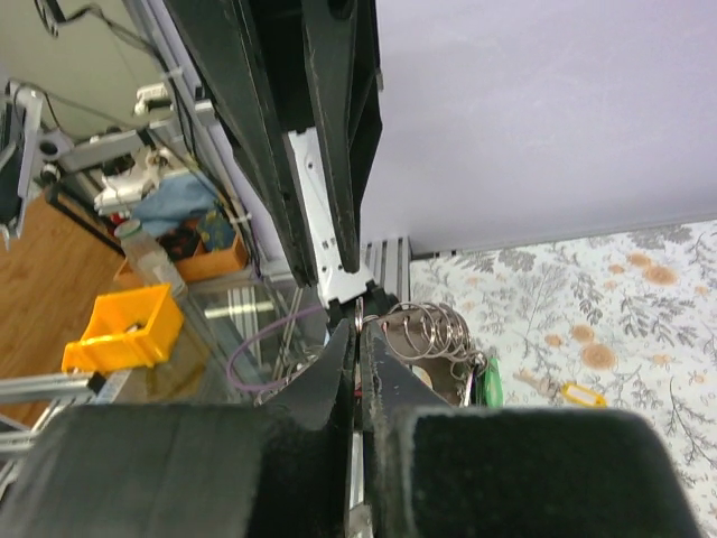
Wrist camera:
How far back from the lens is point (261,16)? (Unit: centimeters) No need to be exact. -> 15 centimeters
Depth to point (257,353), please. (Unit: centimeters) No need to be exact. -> 69 centimeters
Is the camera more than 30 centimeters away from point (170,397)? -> yes
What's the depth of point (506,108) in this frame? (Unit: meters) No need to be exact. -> 0.67 meters
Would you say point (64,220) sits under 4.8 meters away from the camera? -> yes
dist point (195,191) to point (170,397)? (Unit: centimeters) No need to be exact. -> 52 centimeters
